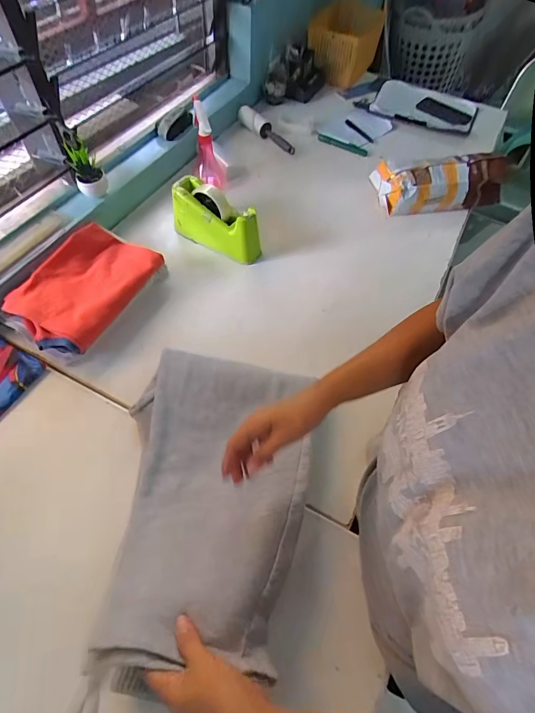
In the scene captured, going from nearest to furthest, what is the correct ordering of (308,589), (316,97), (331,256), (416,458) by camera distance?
1. (416,458)
2. (308,589)
3. (331,256)
4. (316,97)

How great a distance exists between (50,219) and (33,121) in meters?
0.178

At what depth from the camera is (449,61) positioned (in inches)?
60.70

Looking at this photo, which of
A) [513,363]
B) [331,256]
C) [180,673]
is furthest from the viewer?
[331,256]

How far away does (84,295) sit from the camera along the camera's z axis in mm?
678

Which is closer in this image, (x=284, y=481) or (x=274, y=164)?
(x=284, y=481)

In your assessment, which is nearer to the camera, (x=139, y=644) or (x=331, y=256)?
(x=139, y=644)

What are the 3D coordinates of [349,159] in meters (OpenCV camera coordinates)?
(0.222, -0.531, 1.045)

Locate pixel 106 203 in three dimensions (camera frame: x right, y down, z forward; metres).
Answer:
(-0.355, -0.337, 0.856)

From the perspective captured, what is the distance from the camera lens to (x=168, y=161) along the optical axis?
3.053 feet

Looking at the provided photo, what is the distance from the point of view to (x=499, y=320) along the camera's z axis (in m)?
0.279

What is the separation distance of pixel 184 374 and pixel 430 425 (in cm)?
41.4

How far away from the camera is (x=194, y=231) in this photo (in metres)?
0.824

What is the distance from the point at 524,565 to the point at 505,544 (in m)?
0.015

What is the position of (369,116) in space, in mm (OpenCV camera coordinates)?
(300, -706, 1140)

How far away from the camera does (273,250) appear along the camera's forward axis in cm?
83.8

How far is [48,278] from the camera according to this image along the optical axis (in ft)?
2.353

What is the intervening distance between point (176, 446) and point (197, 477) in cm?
5.5

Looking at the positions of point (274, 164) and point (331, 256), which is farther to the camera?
point (274, 164)

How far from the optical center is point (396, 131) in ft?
3.593

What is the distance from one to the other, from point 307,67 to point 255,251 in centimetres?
72.6

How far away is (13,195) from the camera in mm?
840

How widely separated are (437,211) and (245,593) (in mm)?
899
